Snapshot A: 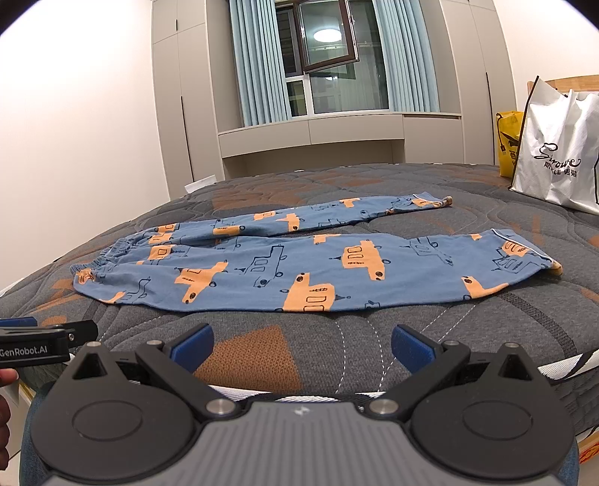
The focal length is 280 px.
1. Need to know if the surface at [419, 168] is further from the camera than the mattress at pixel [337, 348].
Yes.
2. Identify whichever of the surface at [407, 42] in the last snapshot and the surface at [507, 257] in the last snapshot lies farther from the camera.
The surface at [407, 42] in the last snapshot.
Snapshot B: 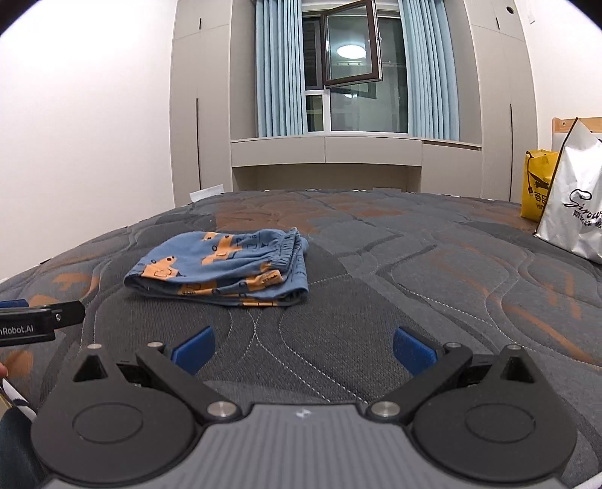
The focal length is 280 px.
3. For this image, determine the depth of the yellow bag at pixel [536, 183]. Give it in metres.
0.62 metres.
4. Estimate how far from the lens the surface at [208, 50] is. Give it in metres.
1.55 metres.
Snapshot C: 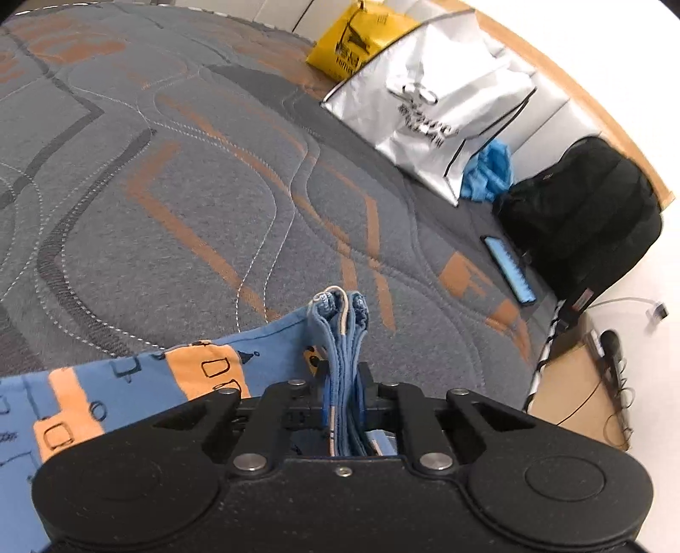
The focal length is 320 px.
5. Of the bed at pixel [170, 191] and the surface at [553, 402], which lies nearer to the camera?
The bed at pixel [170, 191].
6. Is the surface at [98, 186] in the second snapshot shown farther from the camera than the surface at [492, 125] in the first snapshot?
No.
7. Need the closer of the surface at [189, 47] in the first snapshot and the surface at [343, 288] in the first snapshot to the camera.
The surface at [343, 288] in the first snapshot.
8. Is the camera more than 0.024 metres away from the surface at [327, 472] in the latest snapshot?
Yes.
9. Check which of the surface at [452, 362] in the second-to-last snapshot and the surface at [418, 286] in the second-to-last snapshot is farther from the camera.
The surface at [418, 286] in the second-to-last snapshot.
